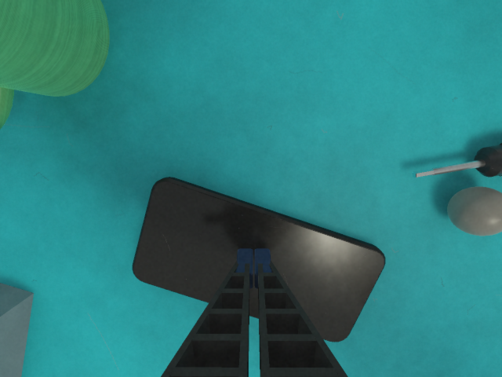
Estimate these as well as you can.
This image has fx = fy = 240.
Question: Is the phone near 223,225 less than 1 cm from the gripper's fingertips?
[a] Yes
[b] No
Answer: b

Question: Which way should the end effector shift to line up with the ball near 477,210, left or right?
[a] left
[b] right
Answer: b

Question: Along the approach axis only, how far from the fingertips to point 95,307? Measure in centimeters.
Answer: 0.7 cm

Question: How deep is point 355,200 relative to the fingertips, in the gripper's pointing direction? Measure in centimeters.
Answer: 1.5 cm

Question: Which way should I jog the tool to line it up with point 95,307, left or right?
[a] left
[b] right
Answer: a

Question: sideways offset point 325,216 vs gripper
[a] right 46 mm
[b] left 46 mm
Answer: a

